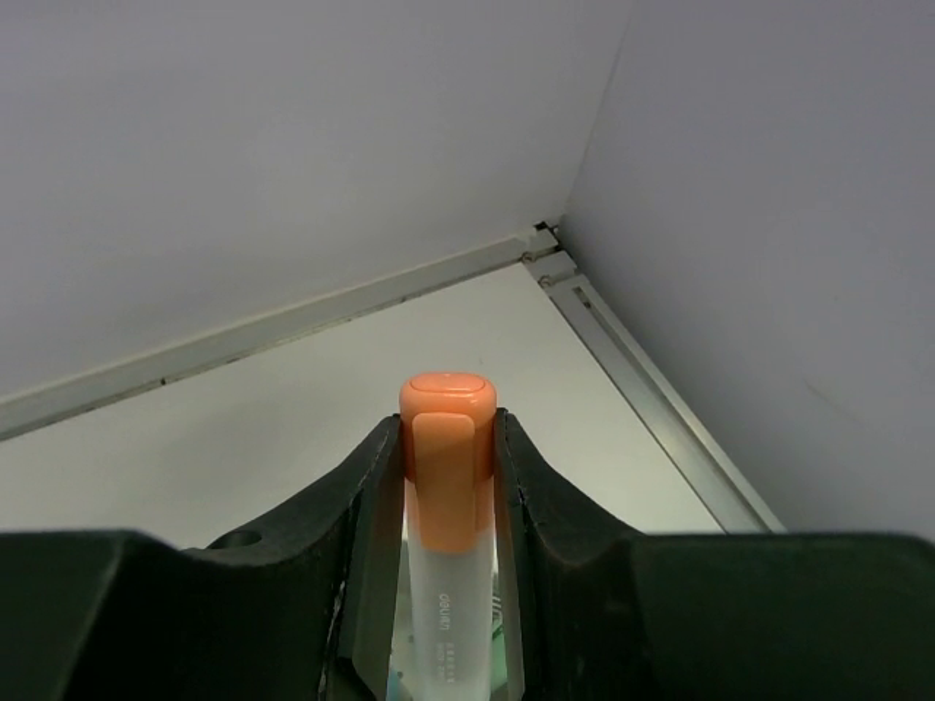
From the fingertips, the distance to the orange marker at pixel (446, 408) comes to 1.4 centimeters.
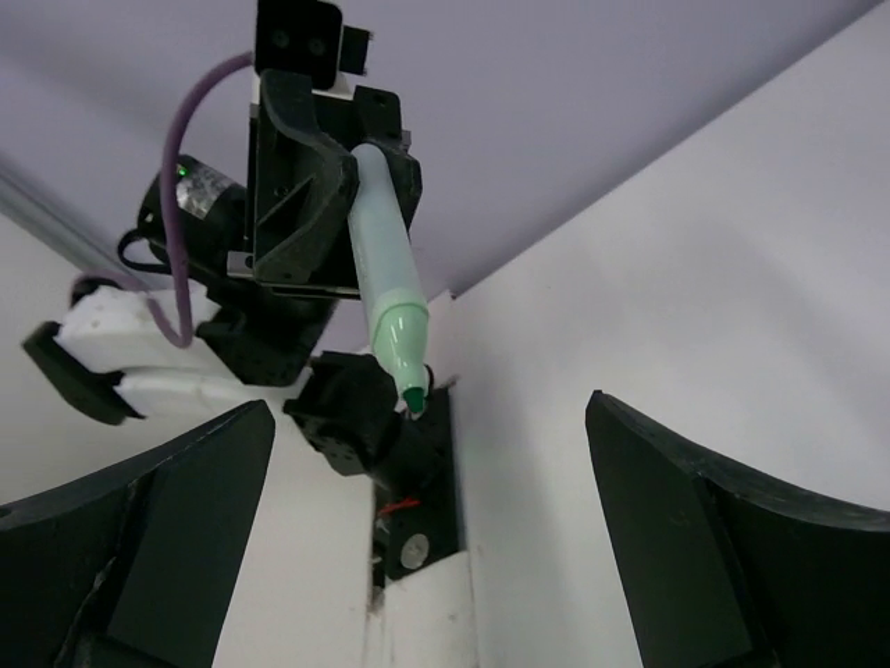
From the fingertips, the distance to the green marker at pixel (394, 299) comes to 3.1 centimeters.
